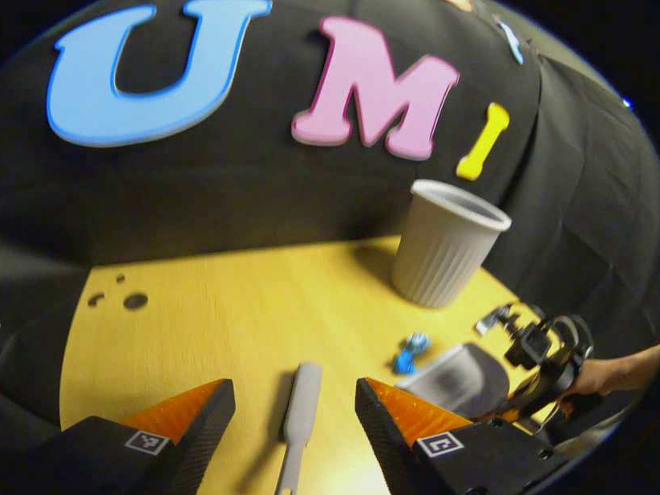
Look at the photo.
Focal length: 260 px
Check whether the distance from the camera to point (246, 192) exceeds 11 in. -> Yes
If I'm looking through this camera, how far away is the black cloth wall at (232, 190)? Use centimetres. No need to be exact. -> ~40 cm
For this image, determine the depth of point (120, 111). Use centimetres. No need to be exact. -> ~20 cm
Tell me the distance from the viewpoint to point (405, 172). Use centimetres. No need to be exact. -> ~54 cm
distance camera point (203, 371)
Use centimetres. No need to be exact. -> ~29 cm
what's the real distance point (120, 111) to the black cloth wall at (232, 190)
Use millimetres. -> ~242 mm
